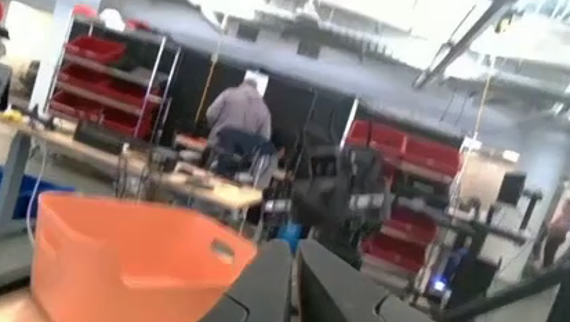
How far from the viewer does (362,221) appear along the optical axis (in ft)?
1.936

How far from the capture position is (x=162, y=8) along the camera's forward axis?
5.328m

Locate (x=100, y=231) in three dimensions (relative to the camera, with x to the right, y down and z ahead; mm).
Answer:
(-269, 102, 628)

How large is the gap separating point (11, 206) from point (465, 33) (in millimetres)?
3951

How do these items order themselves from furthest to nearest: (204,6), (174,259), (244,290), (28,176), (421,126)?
(204,6), (421,126), (28,176), (174,259), (244,290)

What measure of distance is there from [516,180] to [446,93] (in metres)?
1.261

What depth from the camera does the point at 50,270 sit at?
0.482 metres

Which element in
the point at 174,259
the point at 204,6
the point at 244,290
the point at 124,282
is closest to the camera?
the point at 244,290

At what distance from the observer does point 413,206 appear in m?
4.253

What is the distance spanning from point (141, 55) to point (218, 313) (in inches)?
211.53

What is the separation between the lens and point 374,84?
5005mm

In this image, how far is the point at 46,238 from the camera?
495 mm

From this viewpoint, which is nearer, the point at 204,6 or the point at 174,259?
the point at 174,259

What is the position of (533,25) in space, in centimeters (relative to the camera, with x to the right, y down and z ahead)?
(224.9, -122.3, 426.2)

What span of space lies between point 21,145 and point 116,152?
0.869 metres

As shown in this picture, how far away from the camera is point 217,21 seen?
17.315ft

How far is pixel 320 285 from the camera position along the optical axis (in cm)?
8.2

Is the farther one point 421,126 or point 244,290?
point 421,126

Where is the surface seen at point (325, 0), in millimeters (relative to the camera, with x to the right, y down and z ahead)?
(386, -1576, 4532)

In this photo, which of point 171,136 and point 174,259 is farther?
point 171,136

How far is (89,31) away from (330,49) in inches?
109.21

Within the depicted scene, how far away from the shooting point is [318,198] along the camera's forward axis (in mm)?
568

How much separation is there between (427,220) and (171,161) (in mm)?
2725
